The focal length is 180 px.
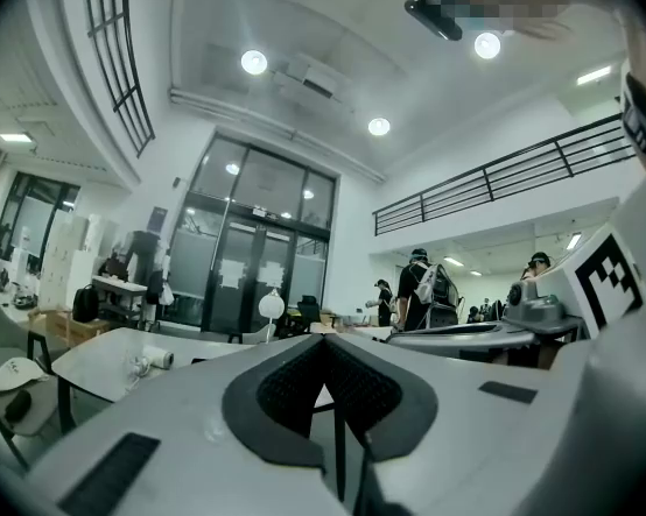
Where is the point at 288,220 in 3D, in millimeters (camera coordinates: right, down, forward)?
(-818, -888, 4082)

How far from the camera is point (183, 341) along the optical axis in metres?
0.783

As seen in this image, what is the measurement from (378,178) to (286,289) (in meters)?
4.217

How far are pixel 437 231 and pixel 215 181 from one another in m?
4.883

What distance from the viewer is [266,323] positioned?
3.604 m

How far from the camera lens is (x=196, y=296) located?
2975mm

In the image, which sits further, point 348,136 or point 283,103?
point 348,136

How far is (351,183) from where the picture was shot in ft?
15.884

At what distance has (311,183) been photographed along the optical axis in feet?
15.217

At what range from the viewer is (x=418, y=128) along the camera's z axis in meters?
3.413

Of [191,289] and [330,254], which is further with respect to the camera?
[330,254]

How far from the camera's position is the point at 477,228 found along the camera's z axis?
250.6 centimetres

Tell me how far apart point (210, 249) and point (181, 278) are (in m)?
0.818

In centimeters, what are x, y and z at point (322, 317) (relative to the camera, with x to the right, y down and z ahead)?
(-0.9, 115.6, 333.6)

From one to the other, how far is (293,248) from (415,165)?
12.637 feet

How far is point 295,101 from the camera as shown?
3194 millimetres

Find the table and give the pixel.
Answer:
(96, 365)

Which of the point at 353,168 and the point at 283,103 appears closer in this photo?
the point at 283,103
